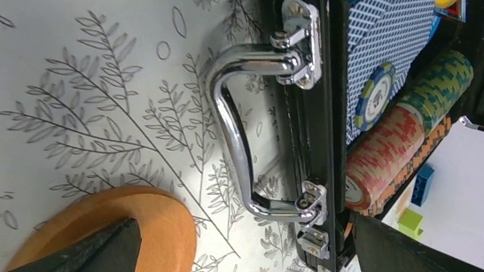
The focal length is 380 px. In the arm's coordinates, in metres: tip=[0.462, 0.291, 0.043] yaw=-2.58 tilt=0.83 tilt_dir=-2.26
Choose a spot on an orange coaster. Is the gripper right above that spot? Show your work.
Orange coaster: at (143, 203)
Going straight down, the gripper lands at: (181, 180)
Error right in the image ≈ -0.023 m
Error up in the image ≈ 0.005 m, after correcting for the viewing angle (in raw pixels, the point is below the landing spot)
Image right, in the arm's axes = (cos(yaw), sin(yaw)) = (cos(-2.58), sin(-2.58)) = (-0.846, -0.533)
Image up, in the arm's axes = (-sin(yaw), cos(yaw)) = (0.533, -0.846)
Move = error right × image right + error up × image up = -0.023 × (-0.846, -0.533) + 0.005 × (0.533, -0.846) = (0.022, 0.008) m
Target = tip + move = (0.462, 0.291) + (0.022, 0.008) = (0.484, 0.299) m
Distance to move = √(0.022² + 0.008²) = 0.023 m
Lined up (within 0.02 m)? 0.023 ≥ 0.02, so no
